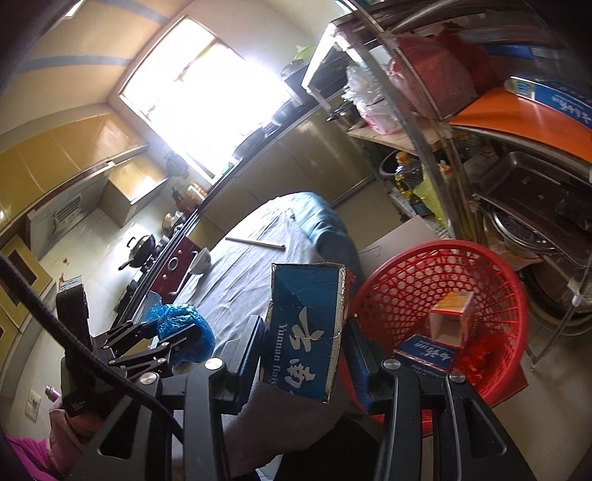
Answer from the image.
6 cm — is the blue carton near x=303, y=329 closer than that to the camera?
no
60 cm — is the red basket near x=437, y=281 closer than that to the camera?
yes
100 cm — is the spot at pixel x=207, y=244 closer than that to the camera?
no
